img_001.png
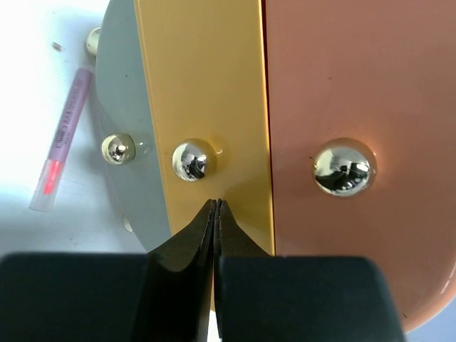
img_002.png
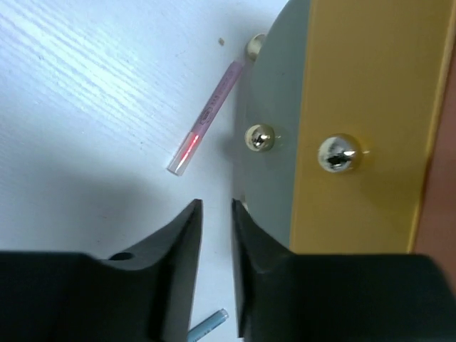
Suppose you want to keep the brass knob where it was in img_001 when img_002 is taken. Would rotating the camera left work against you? no
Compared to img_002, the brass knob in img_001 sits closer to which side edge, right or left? right
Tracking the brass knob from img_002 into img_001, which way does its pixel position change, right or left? right
